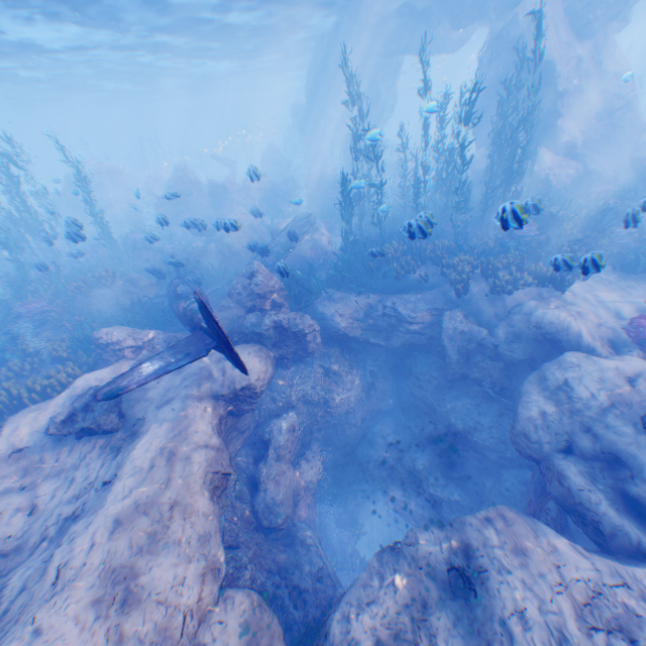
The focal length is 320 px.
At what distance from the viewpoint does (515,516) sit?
6.09 m

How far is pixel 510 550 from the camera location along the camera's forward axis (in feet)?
18.3

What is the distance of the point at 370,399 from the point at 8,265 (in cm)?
2331

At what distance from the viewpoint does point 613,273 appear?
12234 millimetres

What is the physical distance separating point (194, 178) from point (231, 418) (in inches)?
911

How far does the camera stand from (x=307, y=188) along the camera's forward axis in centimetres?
2655

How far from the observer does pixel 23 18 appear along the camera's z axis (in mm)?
17250

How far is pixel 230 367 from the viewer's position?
28.4ft

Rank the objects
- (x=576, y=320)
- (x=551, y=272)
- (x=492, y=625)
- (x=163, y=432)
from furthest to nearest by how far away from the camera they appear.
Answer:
(x=551, y=272) → (x=576, y=320) → (x=163, y=432) → (x=492, y=625)

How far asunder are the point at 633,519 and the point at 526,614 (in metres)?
3.10

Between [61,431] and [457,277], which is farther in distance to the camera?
[457,277]

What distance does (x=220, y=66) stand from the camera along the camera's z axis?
3566 centimetres

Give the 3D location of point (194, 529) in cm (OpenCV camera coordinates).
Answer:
(-227, 363, 569)

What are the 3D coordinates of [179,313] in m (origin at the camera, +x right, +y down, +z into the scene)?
(-4.73, -0.32, 10.63)

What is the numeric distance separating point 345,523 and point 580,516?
10708mm

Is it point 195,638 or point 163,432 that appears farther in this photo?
point 163,432

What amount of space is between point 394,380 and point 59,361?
1245 centimetres

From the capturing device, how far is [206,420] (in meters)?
7.55

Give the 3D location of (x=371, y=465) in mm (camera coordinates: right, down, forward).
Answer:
(2018, 5887, 13312)

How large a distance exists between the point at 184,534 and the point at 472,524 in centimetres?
515

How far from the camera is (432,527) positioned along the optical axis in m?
6.38

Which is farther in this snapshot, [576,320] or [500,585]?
[576,320]

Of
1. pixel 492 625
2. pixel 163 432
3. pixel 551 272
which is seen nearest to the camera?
pixel 492 625
